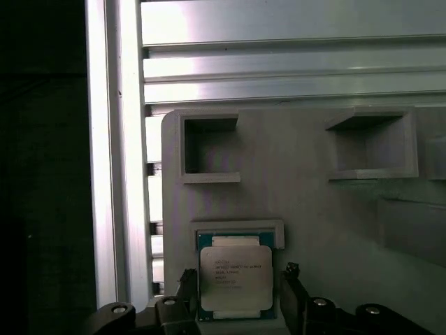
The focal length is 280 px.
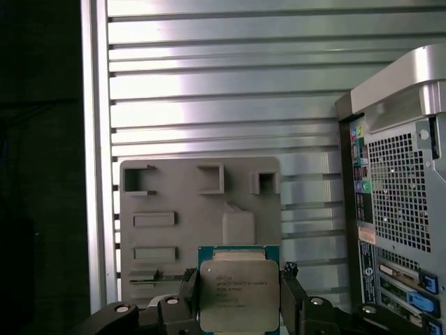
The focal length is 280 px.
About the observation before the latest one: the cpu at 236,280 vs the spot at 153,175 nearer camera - The cpu at 236,280.
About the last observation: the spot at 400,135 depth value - 10.9 in.
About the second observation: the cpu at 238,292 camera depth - 5.8 in.
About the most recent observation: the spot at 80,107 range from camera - 48.1 in.
